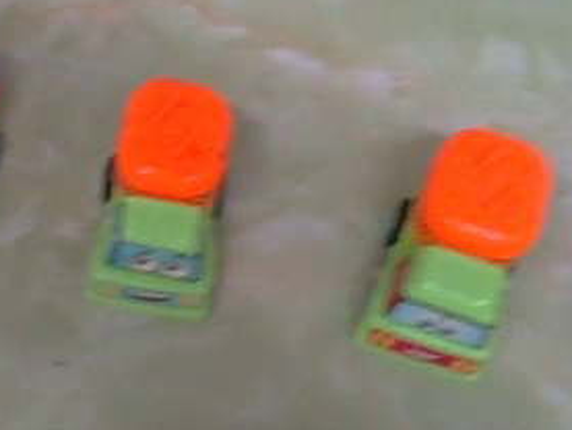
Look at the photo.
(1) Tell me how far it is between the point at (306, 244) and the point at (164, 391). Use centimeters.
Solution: 5.3
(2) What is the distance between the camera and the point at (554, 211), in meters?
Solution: 0.223
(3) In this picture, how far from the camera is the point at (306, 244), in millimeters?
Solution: 210
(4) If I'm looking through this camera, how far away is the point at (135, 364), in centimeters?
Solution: 19.0
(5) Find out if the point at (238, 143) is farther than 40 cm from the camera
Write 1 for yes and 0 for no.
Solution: 0
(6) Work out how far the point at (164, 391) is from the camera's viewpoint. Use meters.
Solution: 0.188
